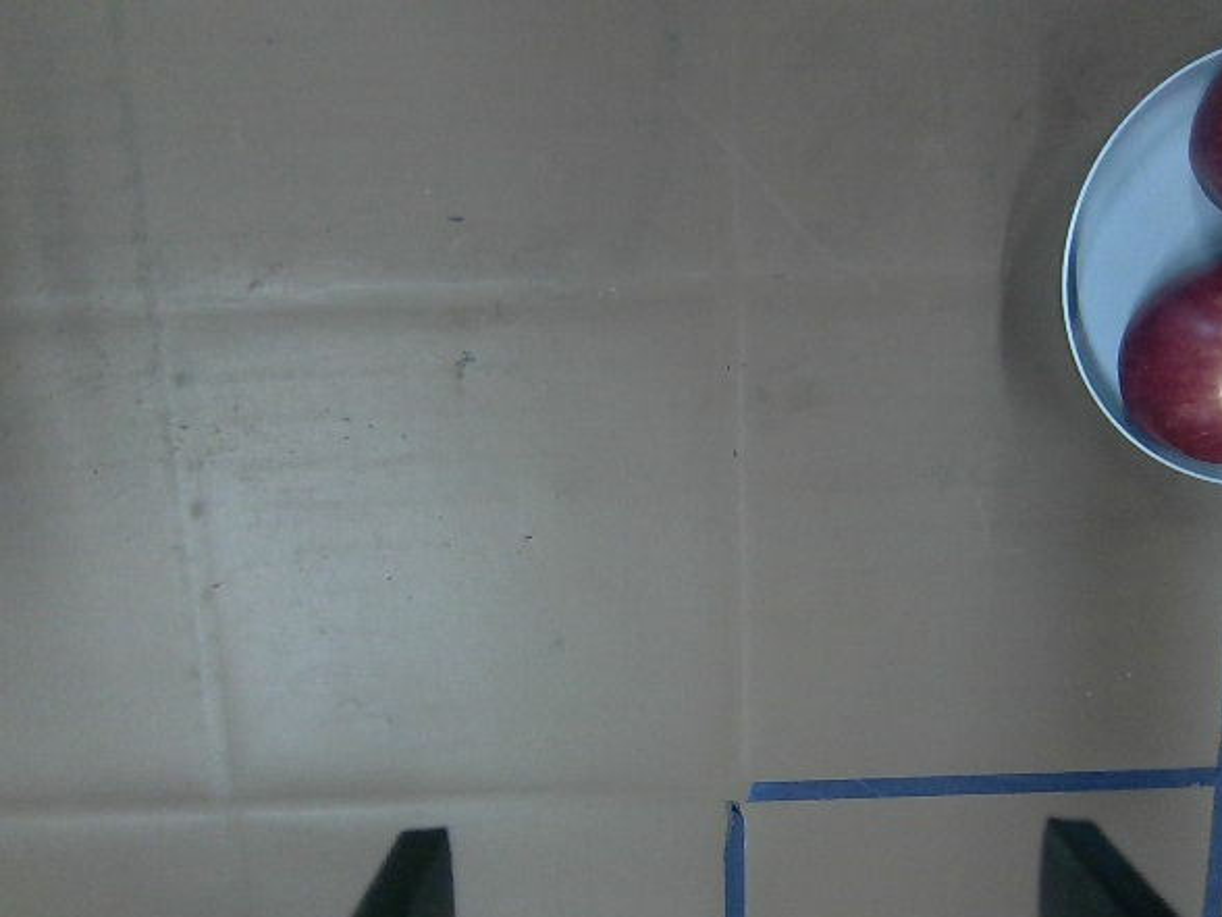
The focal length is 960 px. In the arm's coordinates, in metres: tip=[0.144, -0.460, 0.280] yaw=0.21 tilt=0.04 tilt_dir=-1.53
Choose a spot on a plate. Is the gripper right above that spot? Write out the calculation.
Plate: at (1148, 227)
Spot straight below the gripper: (702, 546)
Gap right in the picture: about 0.190 m
Gap up in the picture: about 0.136 m
Picture right, in the arm's axes = (cos(yaw), sin(yaw)) = (cos(0.21), sin(0.21)) = (0.978, 0.208)
Picture up, in the arm's axes = (-sin(yaw), cos(yaw)) = (-0.208, 0.978)
Move = gap right * picture right + gap up * picture up = 0.190 * (0.978, 0.208) + 0.136 * (-0.208, 0.978) = (0.158, 0.173) m
Goal = tip + move = (0.144, -0.460) + (0.158, 0.173) = (0.302, -0.287) m
Length of the move = sqrt(0.158^2 + 0.173^2) = 0.234 m
Lined up (within 0.02 m)? 0.234 >= 0.02, so no
